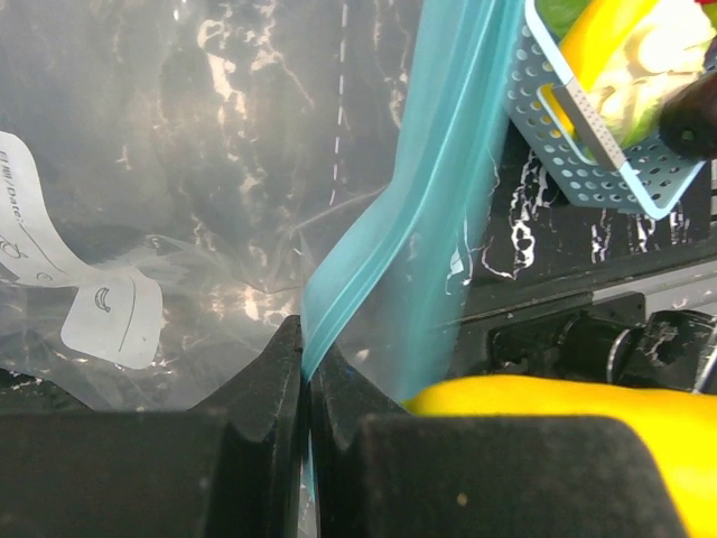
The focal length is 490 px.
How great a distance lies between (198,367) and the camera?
0.333 m

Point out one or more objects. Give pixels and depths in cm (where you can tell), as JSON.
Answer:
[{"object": "zip-top bag", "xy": [182, 157], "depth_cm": 30.9}, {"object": "smooth teal zipper", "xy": [428, 168]}, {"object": "blue mesh basket", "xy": [578, 168]}, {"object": "banana", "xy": [702, 448]}]

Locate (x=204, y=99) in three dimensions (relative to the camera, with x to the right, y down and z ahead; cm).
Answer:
(-10.2, -11.2, 31.1)

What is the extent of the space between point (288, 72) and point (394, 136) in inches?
3.74

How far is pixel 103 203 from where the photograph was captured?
290 mm

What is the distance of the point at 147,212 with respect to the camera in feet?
0.992

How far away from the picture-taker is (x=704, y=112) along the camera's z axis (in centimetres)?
41.2

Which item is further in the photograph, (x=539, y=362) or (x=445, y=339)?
(x=539, y=362)

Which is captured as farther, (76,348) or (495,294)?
(495,294)

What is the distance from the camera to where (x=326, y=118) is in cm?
35.2

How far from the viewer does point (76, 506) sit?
0.092 ft

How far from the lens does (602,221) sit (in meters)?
0.496

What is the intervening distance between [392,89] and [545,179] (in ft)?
0.570

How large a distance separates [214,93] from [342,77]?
0.313 ft

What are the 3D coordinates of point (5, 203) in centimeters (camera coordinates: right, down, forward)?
(-20.8, -3.9, 26.5)

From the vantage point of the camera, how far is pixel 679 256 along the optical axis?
0.565 meters

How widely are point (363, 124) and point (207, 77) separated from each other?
0.118m

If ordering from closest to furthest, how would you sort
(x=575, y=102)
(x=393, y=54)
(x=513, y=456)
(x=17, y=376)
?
1. (x=513, y=456)
2. (x=17, y=376)
3. (x=575, y=102)
4. (x=393, y=54)
